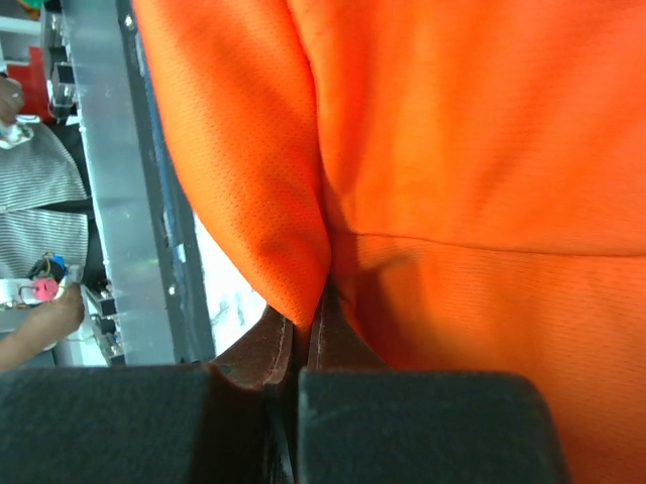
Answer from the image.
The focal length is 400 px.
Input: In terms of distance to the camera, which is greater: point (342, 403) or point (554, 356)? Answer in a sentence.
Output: It's point (554, 356).
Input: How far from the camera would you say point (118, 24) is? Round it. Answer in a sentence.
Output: I'd estimate 38 cm.
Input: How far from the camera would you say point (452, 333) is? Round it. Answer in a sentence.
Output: It's 11 cm away.
